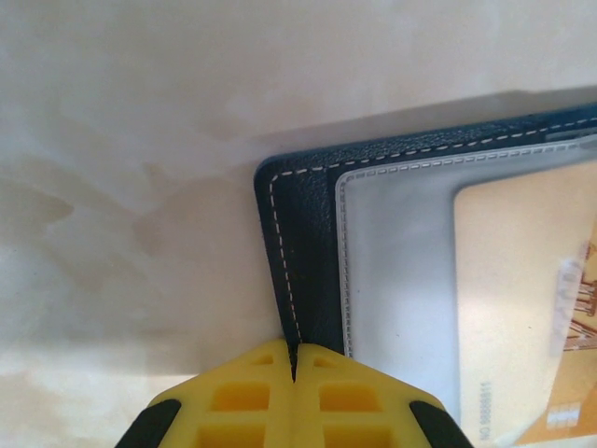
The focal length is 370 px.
**Question:** How far is the wallet seen at x=430, y=254 from where the fingertips are? Answer in cm. A rough figure will do.
**Answer:** 4 cm

